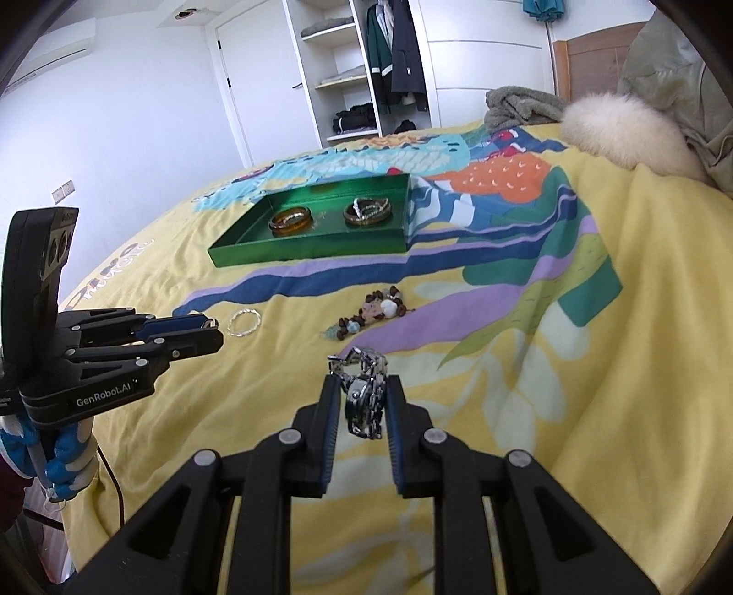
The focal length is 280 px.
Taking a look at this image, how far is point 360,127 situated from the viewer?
154.4cm

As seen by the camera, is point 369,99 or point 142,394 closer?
point 142,394

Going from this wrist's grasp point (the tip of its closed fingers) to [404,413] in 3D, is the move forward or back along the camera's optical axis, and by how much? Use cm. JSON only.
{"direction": "back", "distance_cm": 3.9}

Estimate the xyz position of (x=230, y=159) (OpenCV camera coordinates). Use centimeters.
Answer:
(-125.6, -141.4, 218.5)

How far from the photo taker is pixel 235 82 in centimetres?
174.1

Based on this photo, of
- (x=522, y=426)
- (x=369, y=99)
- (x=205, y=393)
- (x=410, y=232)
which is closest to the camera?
(x=522, y=426)

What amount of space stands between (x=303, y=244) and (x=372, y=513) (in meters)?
0.303

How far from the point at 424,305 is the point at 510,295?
0.257ft

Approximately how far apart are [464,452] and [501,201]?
37.2 centimetres

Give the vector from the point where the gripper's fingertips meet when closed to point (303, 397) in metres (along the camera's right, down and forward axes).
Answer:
(-0.047, 0.032, 0.076)

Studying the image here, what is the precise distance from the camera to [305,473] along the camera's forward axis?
65 mm

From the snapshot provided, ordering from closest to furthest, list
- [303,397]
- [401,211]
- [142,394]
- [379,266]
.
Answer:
[142,394] → [303,397] → [379,266] → [401,211]

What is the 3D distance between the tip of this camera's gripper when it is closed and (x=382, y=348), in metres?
0.094

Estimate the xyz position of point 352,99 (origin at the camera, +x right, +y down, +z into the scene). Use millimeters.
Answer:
(-79, -1564, 1675)

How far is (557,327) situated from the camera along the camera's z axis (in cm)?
16.3

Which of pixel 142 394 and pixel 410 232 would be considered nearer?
pixel 142 394

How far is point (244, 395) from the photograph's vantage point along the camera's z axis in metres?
0.217

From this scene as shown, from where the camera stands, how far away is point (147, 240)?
2.270ft

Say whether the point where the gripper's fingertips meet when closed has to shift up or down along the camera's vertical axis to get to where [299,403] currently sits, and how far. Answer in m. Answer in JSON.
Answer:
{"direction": "down", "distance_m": 0.036}

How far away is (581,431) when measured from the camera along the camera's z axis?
103 millimetres

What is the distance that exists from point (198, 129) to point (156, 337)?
258.8 centimetres

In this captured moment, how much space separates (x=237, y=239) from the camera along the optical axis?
17.78 inches

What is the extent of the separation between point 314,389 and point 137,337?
0.141 meters

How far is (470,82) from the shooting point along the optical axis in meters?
1.041

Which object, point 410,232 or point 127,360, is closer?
point 127,360

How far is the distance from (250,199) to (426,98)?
1.390 metres

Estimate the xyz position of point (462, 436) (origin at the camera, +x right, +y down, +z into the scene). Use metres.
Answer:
(0.061, 0.077, 0.150)
